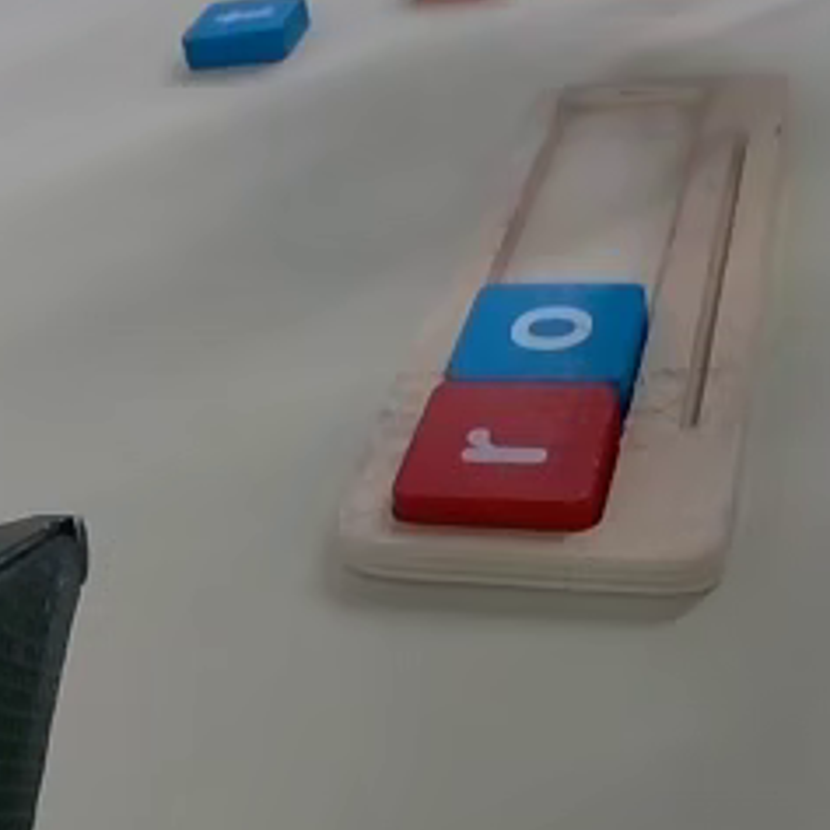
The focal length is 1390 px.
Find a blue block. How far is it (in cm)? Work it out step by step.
Location: (260, 26)
Endpoints: (182, 38), (304, 26)
Span in pixels = sqrt((304 - 182)**2 + (38 - 26)**2) = 123 px
Real span ~ 3.7 cm
Distance = focal length * real span / span in pixels = 1390 * 3.7 / 123 = 41.8 cm
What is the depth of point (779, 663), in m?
0.201
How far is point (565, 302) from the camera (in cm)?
26.5
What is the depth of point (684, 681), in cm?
20.2
